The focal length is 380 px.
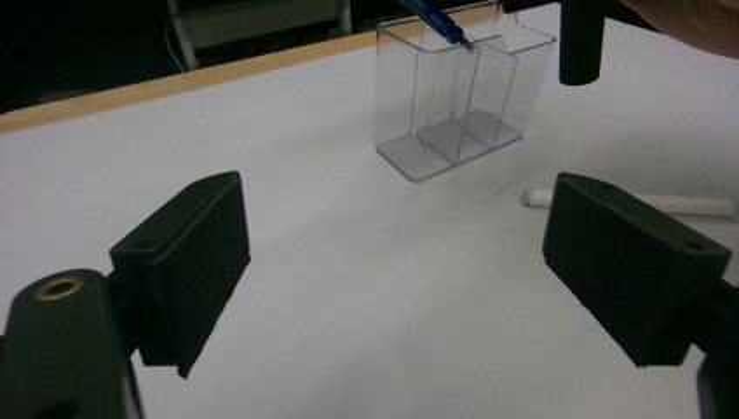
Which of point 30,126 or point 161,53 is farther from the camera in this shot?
point 161,53

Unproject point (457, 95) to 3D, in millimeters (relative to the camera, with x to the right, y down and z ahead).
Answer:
(60, -79, 261)

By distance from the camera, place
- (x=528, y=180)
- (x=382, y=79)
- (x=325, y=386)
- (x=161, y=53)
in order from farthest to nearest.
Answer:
(x=161, y=53)
(x=528, y=180)
(x=382, y=79)
(x=325, y=386)

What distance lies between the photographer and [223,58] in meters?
1.772

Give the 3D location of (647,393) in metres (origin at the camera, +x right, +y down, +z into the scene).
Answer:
(0.135, 0.090, 0.183)

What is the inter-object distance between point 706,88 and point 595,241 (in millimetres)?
491

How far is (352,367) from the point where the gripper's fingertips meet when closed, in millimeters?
121

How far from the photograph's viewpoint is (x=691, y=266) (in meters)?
0.065

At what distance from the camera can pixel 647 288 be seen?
0.237 feet

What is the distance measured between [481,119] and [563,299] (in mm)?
143

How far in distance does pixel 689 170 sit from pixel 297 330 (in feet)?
1.114

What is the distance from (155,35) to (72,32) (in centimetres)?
31.0

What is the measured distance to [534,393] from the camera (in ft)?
0.601

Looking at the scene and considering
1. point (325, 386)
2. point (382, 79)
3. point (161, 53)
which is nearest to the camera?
point (325, 386)

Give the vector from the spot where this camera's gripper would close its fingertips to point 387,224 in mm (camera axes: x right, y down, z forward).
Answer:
(8, 15, 159)

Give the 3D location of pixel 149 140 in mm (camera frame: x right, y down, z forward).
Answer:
(-202, -63, 344)

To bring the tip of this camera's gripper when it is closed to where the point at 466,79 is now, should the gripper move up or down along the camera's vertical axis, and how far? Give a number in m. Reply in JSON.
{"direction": "up", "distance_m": 0.083}

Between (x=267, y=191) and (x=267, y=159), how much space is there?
41 millimetres

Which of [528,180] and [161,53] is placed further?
[161,53]

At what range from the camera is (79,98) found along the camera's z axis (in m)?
0.442

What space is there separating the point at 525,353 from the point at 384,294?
0.269 ft

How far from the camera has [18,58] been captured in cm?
154.8

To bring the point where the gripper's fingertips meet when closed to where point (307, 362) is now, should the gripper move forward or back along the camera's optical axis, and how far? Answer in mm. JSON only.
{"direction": "forward", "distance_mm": 87}

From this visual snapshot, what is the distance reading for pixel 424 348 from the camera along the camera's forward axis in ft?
0.657

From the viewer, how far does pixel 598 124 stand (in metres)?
0.364

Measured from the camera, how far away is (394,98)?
0.899 feet
